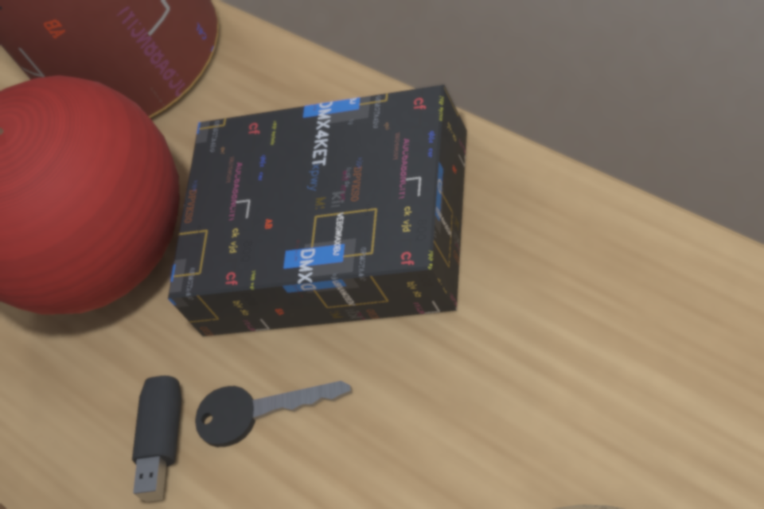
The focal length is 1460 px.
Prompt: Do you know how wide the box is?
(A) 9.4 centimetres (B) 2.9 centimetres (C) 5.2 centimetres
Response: A

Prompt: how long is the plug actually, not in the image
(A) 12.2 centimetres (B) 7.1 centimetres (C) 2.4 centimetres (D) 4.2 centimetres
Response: D

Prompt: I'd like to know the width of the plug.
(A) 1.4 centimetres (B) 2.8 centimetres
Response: A

